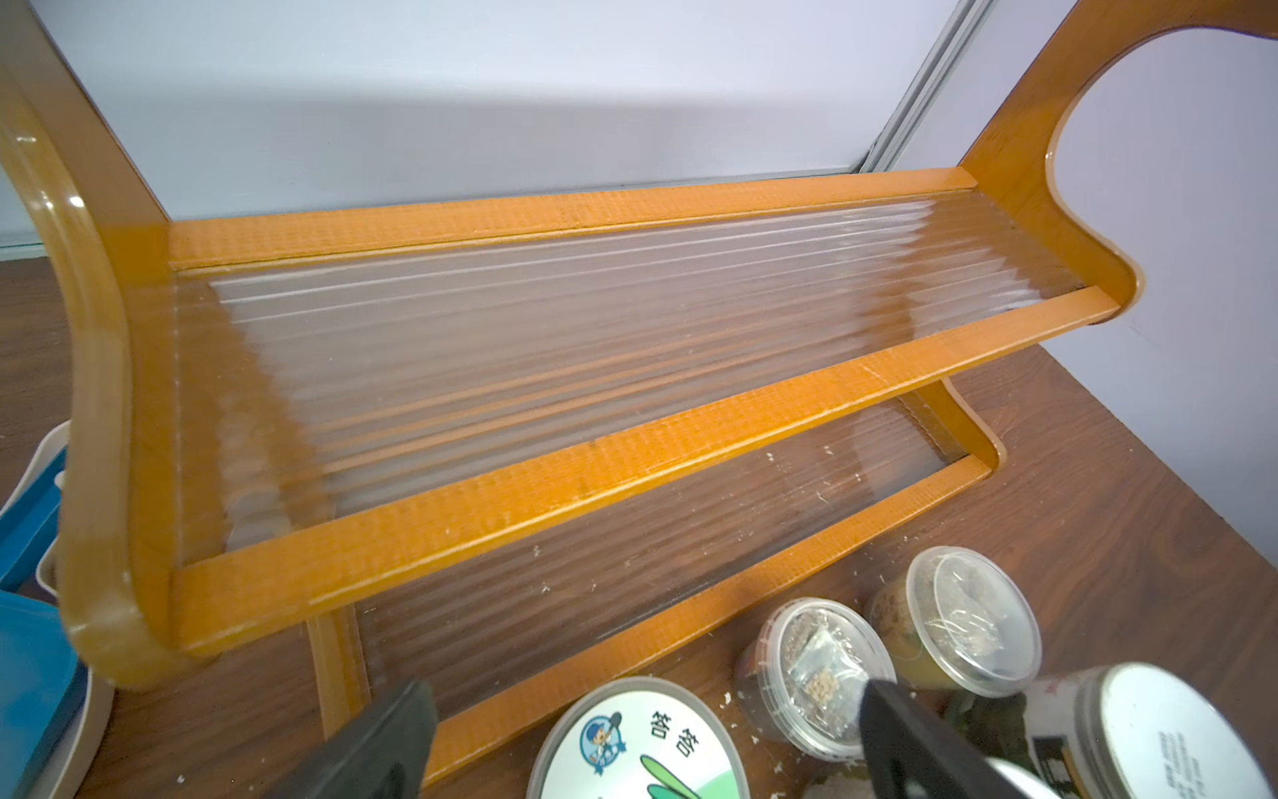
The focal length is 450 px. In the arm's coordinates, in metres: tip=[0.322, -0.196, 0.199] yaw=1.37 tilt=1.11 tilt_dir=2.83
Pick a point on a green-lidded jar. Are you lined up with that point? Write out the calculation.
Green-lidded jar: pixel (643, 754)
Spot straight below the gripper: (584, 718)
Offset right in the picture ≈ 0.023 m
Offset up in the picture ≈ -0.011 m
Picture right, in the arm's axes = (cos(yaw), sin(yaw)) = (cos(1.37), sin(1.37)) = (0.199, 0.980)
Picture up, in the arm's axes = (-sin(yaw), cos(yaw)) = (-0.980, 0.199)
Move = offset right × picture right + offset up × picture up = 0.023 × (0.199, 0.980) + (-0.011) × (-0.980, 0.199) = (0.015, 0.020) m
Goal = tip + move = (0.322, -0.196) + (0.015, 0.020) = (0.337, -0.176) m
Distance to move = √(0.015² + 0.020²) = 0.025 m
Lined up (within 0.02 m)? 0.025 ≥ 0.02, so no
